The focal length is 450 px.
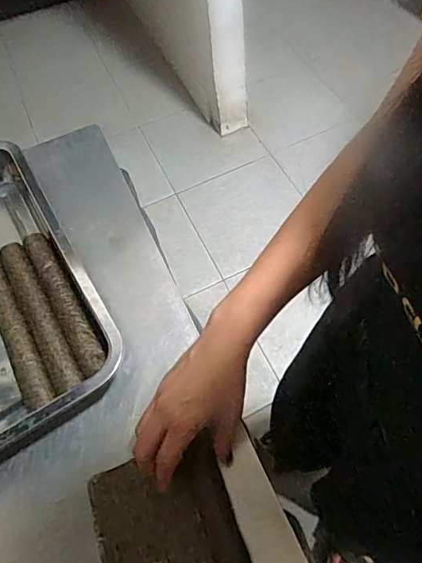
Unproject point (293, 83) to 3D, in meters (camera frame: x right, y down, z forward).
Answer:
(0.355, -0.852, 1.834)

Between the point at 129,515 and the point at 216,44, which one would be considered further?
the point at 216,44

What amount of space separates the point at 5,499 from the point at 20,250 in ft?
0.851

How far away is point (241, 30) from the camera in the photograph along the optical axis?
54.19 inches

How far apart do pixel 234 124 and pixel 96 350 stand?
4.474 feet

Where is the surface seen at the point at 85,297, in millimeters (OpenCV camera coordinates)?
(-136, 14, 502)

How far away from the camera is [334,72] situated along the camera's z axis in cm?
182.1

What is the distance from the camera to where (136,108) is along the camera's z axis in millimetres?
1821

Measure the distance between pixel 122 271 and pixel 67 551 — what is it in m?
0.276

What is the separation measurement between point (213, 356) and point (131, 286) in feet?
0.618

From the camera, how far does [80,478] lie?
0.454m

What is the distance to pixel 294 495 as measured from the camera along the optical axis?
1.124 meters

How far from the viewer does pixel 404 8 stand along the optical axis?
1778mm

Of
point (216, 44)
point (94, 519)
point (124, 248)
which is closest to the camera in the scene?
point (94, 519)

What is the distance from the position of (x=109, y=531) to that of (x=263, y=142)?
1473 millimetres

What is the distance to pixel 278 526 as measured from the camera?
42.7cm

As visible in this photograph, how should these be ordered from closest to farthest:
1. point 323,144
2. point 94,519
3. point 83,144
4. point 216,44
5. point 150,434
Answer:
point 150,434
point 94,519
point 83,144
point 216,44
point 323,144

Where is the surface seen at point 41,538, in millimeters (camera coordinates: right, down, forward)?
(-149, 225, 442)

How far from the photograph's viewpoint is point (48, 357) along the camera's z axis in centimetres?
48.8

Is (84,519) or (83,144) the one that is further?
(83,144)

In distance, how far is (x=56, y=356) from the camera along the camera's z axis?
1.600 feet

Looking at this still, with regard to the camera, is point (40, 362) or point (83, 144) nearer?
point (40, 362)

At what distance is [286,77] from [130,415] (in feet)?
5.801
